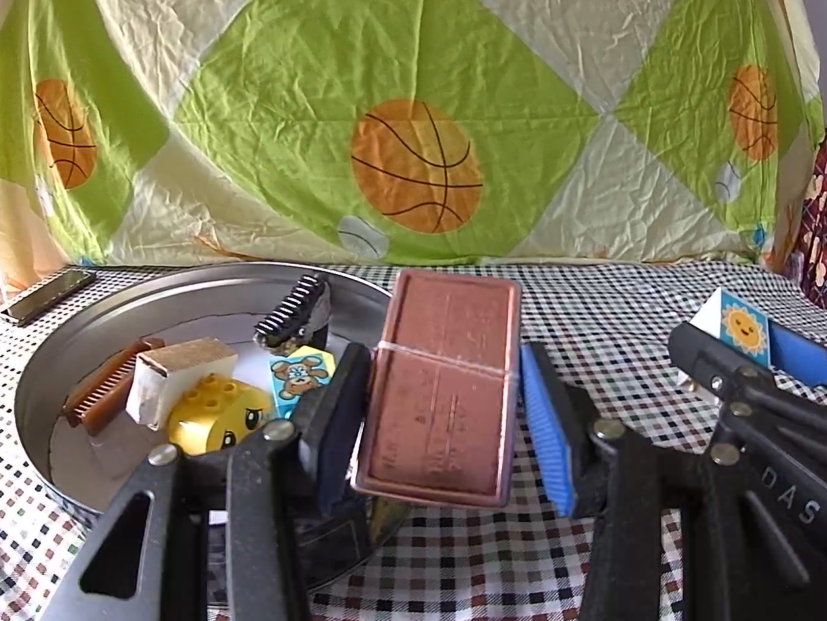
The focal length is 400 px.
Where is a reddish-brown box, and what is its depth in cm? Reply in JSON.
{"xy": [439, 426], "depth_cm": 10.4}
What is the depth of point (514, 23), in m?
0.422
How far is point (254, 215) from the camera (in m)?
0.474
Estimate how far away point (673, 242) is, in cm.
54.1
